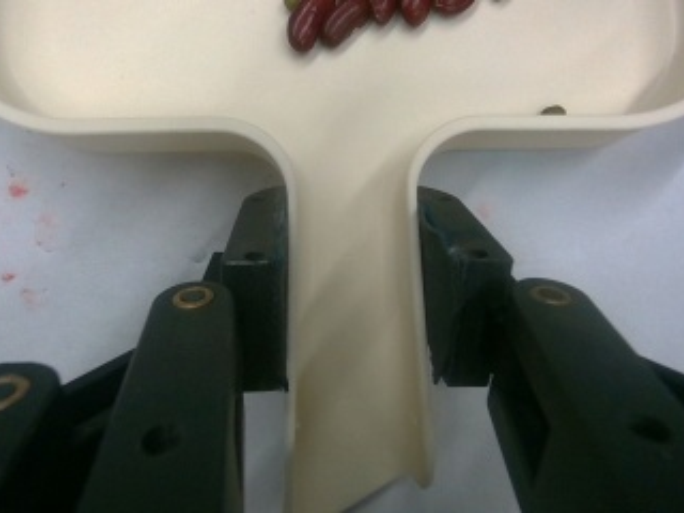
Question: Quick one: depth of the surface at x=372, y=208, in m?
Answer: 0.098 m from the camera.

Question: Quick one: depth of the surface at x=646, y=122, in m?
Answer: 0.086 m from the camera.

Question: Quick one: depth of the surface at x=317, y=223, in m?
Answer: 0.098 m from the camera.

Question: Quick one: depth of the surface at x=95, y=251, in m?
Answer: 0.105 m from the camera.

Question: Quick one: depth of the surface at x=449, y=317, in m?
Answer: 0.069 m from the camera.

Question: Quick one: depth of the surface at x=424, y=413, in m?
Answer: 0.085 m from the camera.

